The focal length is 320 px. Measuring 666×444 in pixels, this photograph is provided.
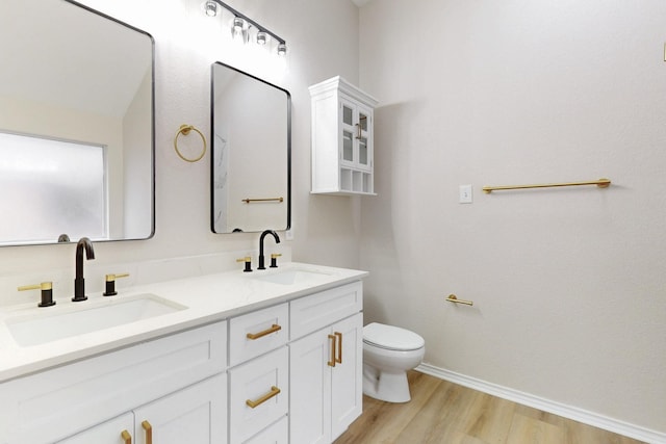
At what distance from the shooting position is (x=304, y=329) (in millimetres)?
1278

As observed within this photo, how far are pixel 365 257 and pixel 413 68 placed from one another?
4.81ft

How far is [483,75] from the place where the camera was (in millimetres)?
2033

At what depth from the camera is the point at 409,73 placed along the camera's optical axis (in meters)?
2.33

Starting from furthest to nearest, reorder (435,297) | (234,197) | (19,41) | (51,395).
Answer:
(435,297)
(234,197)
(19,41)
(51,395)

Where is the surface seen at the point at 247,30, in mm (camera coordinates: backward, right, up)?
(-1672, -451, 1007)

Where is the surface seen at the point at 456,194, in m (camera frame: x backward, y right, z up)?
(-2.14, 0.83, 0.18)

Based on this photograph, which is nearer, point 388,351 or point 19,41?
point 19,41

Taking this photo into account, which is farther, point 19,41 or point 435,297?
point 435,297

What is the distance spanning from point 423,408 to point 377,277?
3.10ft

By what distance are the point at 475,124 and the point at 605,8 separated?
2.65 ft

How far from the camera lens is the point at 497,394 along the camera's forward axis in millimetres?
1975

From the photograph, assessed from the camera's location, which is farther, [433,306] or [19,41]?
[433,306]

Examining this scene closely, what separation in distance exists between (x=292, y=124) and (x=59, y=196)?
4.11 feet

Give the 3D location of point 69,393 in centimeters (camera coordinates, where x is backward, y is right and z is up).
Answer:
(-69, -58, -37)

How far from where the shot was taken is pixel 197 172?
150cm

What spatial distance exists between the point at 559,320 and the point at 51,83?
258cm

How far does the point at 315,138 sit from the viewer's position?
210 centimetres

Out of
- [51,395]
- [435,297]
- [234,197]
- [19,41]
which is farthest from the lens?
[435,297]

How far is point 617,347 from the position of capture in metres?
1.65

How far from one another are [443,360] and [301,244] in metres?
1.27

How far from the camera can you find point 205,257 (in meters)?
1.53

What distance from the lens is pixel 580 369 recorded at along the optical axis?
68.9 inches
